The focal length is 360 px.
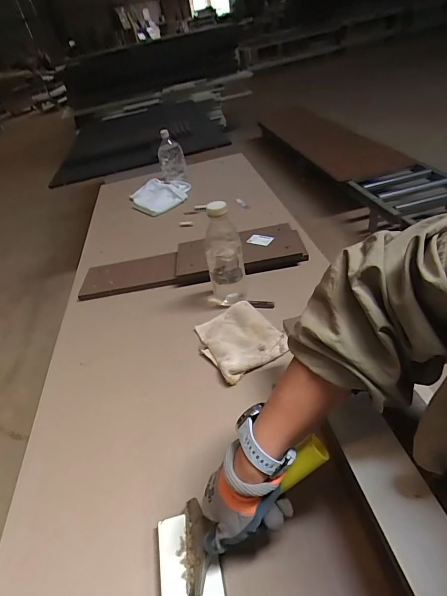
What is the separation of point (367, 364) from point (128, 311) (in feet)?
2.14

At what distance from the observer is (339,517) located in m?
0.45

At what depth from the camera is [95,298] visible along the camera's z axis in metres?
0.91

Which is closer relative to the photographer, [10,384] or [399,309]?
[399,309]

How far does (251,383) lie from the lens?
0.62m

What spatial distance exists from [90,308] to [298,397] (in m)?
0.67

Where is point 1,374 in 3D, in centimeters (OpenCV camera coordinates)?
(-127.7, 44.3, 207.8)

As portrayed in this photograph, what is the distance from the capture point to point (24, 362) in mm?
2122

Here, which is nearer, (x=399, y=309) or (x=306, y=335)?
(x=399, y=309)

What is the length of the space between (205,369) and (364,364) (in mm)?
410

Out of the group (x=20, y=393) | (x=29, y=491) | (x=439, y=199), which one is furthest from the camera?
(x=439, y=199)

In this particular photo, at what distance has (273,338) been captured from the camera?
2.230 feet

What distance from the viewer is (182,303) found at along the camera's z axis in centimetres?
85.0

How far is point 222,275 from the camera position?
0.77 metres

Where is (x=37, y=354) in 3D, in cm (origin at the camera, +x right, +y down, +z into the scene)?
(-111.0, 34.0, 215.6)

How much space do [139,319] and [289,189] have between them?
87.27 inches

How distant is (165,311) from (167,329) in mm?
73

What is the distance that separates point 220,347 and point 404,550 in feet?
1.42

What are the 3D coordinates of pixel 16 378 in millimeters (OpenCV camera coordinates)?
(-1173, 455, 2042)

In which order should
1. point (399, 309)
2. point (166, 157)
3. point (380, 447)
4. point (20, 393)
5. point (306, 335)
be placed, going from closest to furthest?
point (399, 309)
point (306, 335)
point (380, 447)
point (166, 157)
point (20, 393)

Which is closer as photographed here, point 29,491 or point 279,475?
point 279,475

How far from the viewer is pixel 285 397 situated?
336 mm

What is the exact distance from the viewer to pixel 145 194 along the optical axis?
1.39 metres
